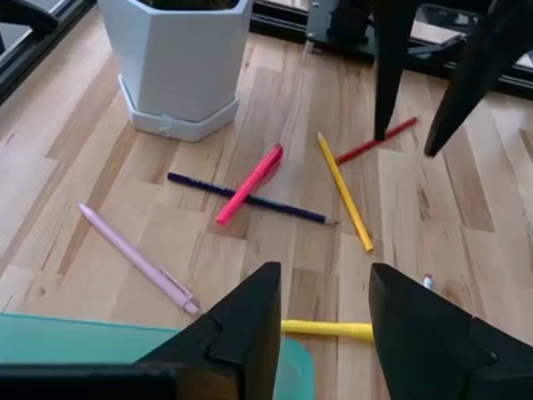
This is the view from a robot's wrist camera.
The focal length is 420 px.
If a right-to-left scan line sweeps across the photo, does it pass the gripper before or after the dark pencil near <176, 177>?
a. before
b. after
a. before
Which side of the frame, right or left, is free of the white pot near <178, 48>?
a. right
b. left
a. right
If I push the dark pencil near <176, 177> from its right side, will it move away from the centre or toward the centre of the photo?
a. away from the centre
b. toward the centre
a. away from the centre
If a horizontal line swept up the image from its bottom edge, which would it touch first, the dark pencil near <176, 177> or the pale pink pen near <158, 276>?
a. the dark pencil
b. the pale pink pen
b. the pale pink pen
What sign is the pale pink pen near <158, 276>'s horizontal offset from centre if rightward counts as positive, negative or positive?
a. positive
b. negative
b. negative
